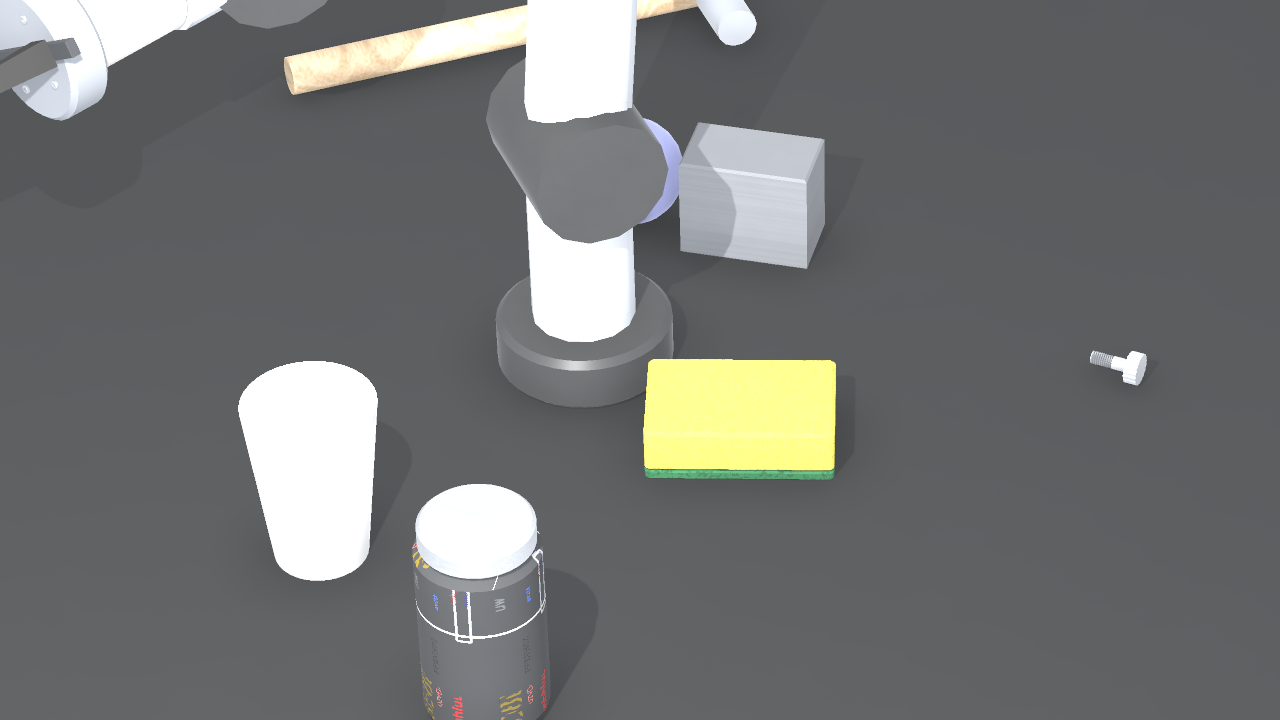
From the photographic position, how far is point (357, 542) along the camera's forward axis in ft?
8.08

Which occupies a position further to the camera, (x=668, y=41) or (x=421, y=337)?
(x=668, y=41)

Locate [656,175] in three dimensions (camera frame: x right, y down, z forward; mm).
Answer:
(9, -105, 2506)

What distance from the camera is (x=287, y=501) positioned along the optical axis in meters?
2.43

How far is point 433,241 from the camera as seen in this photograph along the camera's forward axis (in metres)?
2.72

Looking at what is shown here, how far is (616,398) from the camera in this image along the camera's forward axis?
258.0 cm

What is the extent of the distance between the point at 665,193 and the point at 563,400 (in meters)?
0.18

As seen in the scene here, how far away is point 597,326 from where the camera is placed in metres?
2.57

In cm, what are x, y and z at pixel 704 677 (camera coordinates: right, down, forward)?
(3.5, 17.3, 239.8)

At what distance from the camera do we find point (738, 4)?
286.9 centimetres

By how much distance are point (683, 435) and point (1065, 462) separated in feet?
0.73

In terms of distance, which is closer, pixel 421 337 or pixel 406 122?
pixel 421 337

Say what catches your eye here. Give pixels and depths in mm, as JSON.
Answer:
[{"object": "jar", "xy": [481, 606], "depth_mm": 2299}, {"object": "bolt", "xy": [1127, 365], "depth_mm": 2577}]

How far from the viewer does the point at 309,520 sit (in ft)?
7.99

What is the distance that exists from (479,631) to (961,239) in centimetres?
53.1

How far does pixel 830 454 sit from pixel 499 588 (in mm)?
293

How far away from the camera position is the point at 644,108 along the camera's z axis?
9.267 feet

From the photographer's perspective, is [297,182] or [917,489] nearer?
[917,489]
